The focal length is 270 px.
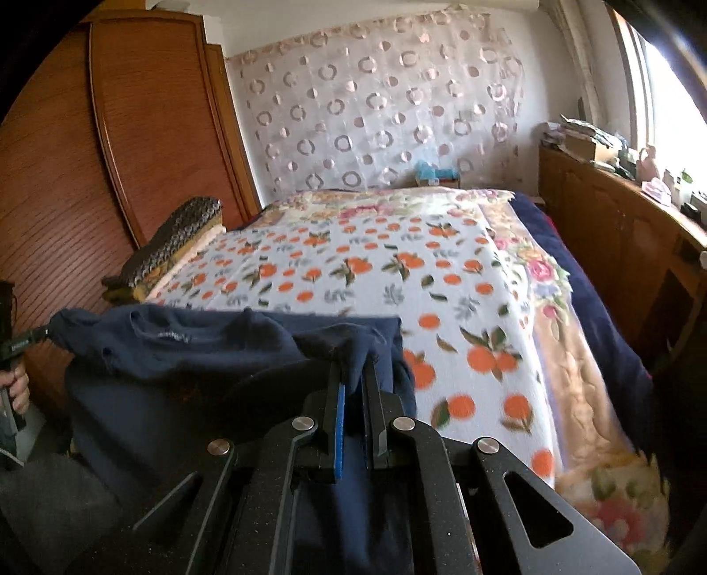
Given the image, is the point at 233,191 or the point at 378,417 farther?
the point at 233,191

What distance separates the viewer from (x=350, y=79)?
5.035ft

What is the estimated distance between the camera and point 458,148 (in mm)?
1702

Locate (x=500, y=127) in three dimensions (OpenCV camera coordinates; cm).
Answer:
(109.2, -128.3, 150.0)

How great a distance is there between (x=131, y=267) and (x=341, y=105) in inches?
76.90

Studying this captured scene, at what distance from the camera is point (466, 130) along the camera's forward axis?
1599 mm

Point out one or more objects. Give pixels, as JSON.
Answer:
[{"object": "bed", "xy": [398, 274]}]

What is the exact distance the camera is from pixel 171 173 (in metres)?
0.860

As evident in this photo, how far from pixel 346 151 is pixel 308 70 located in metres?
0.760

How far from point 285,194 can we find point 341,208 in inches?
50.04

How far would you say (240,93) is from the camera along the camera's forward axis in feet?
5.517

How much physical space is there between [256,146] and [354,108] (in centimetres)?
89.8

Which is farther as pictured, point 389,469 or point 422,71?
point 422,71

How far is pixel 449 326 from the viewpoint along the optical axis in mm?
232

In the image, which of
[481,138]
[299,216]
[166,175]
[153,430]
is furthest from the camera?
[481,138]

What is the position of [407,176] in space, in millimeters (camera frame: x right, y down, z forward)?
(421, -960, 1926)

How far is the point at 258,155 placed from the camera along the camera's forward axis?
6.701ft

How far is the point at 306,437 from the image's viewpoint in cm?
7.1
